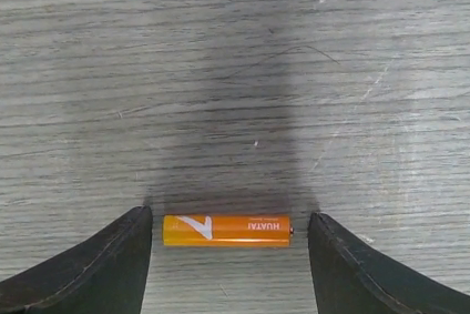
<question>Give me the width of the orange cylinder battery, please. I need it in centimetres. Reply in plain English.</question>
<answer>I'd estimate 1.0 cm.</answer>
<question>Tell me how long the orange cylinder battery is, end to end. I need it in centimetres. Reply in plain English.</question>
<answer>Best guess, 4.3 cm.</answer>
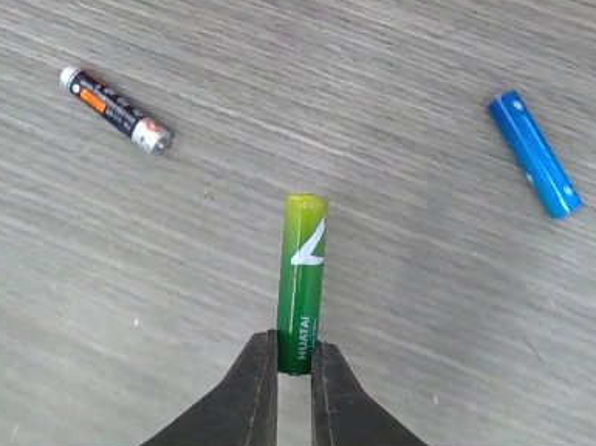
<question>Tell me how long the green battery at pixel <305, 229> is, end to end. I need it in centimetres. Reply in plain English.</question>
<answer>Best guess, 4.2 cm.</answer>
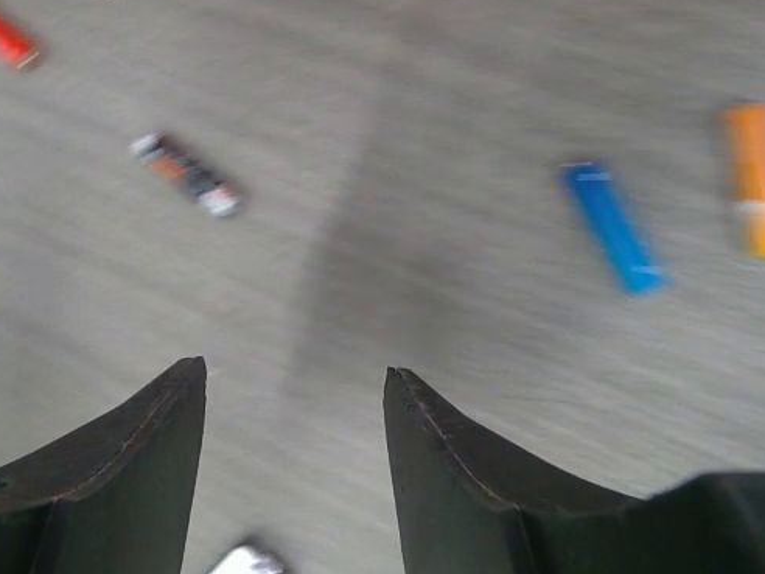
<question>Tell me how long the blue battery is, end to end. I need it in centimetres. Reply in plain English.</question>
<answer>Best guess, 4.3 cm.</answer>
